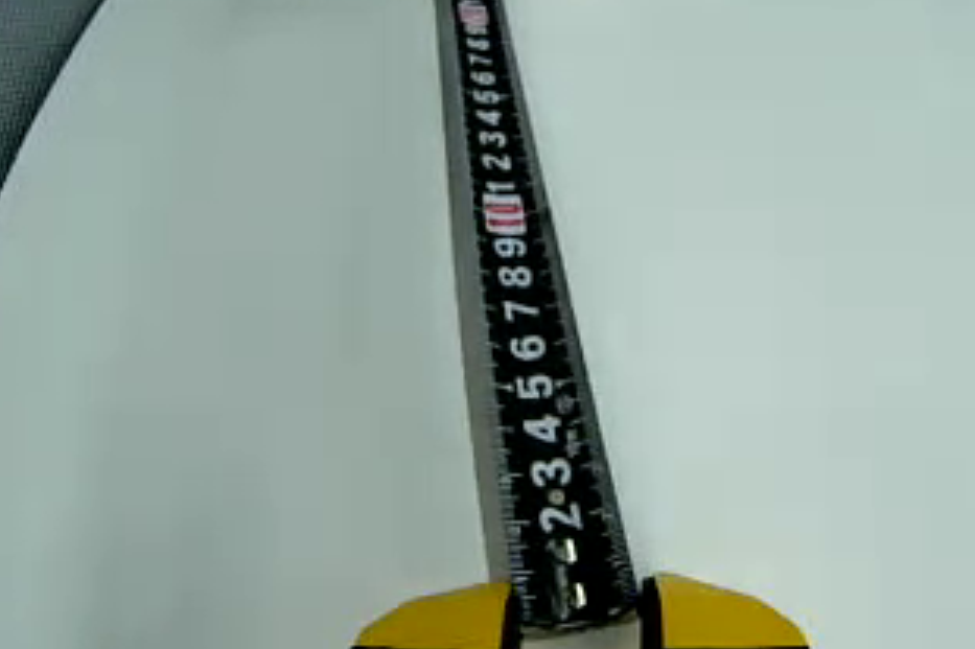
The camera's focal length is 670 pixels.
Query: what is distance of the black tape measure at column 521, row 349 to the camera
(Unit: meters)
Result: I'd estimate 0.150 meters.
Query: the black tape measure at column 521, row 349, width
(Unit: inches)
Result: I'd say 1.0 inches.
